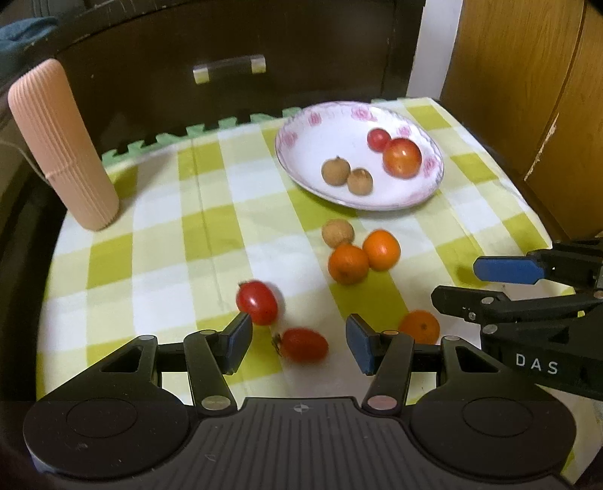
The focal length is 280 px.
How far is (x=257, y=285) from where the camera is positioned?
0.20 metres

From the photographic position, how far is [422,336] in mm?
189

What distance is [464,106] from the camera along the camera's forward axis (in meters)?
0.73

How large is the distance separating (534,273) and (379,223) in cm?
15.9

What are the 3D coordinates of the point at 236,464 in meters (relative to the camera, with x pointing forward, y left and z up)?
(0.041, 0.012, -0.039)

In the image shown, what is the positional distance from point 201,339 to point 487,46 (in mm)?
970

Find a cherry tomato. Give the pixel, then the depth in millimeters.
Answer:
(303,345), 186 millimeters

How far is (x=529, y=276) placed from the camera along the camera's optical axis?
141 millimetres

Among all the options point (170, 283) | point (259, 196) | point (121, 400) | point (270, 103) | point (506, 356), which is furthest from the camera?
point (270, 103)

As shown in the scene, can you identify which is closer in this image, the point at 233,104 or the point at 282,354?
the point at 282,354

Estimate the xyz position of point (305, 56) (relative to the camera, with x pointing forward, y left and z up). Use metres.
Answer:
(0.311, -0.007, 0.266)

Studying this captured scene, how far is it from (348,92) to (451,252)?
0.28 meters

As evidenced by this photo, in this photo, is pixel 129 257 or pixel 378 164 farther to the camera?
pixel 378 164

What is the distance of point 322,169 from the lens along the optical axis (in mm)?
273

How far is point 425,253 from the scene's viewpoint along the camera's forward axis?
0.825 ft

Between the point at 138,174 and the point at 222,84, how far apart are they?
16.2 cm

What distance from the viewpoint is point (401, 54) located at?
0.33m

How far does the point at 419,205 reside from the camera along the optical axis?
28.2cm
